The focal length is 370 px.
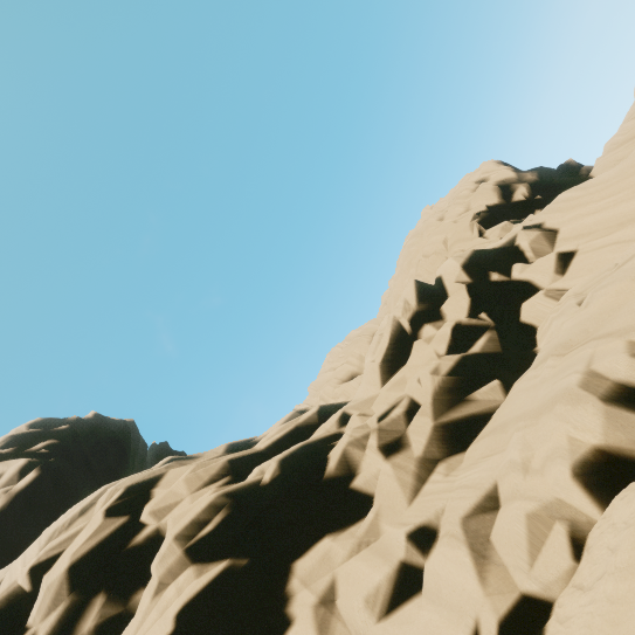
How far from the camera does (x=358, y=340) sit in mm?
29042

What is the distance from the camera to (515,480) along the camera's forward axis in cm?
738

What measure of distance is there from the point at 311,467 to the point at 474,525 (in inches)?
188

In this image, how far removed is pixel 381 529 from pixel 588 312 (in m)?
7.08

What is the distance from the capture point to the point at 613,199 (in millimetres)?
13292

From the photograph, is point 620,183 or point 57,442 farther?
point 57,442

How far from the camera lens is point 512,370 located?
11.6 metres

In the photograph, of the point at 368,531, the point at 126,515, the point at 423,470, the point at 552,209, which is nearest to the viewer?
the point at 368,531

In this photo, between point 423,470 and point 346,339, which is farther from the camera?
point 346,339

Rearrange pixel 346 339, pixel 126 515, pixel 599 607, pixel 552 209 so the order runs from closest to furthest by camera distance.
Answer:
1. pixel 599 607
2. pixel 126 515
3. pixel 552 209
4. pixel 346 339

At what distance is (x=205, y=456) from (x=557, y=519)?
1119 cm

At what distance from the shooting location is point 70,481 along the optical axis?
29.4 metres

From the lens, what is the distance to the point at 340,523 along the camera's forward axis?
951 cm

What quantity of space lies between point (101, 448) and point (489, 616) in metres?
41.9

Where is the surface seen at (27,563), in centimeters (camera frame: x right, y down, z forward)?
(-935, 788, 1180)

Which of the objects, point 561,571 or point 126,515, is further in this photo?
point 126,515

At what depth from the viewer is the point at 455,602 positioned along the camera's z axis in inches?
263

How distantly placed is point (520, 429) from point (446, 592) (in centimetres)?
336

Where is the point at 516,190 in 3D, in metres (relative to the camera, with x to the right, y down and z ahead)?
(11.25, -7.30, 21.75)

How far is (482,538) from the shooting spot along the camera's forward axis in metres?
7.25

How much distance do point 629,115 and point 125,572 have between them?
107ft

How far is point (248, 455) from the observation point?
42.6 ft

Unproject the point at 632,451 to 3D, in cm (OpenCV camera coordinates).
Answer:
(517, 220, 660)
